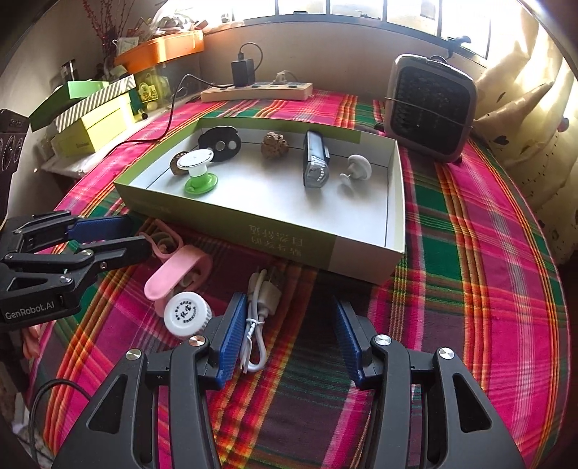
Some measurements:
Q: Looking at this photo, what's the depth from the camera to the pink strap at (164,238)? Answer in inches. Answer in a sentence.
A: From the lens, the pink strap at (164,238) is about 6.2in away.
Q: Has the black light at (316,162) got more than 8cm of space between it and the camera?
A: Yes
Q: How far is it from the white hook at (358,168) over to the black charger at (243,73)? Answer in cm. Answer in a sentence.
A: Between the white hook at (358,168) and the black charger at (243,73), the distance is 39.6cm.
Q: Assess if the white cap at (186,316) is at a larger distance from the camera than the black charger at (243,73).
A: No
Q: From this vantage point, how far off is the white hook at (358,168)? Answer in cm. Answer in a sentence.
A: The white hook at (358,168) appears at a camera distance of 18.4cm.
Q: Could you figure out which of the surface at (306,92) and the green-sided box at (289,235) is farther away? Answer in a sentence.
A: Depth comparison of the surface at (306,92) and the green-sided box at (289,235): the farther is the surface at (306,92).
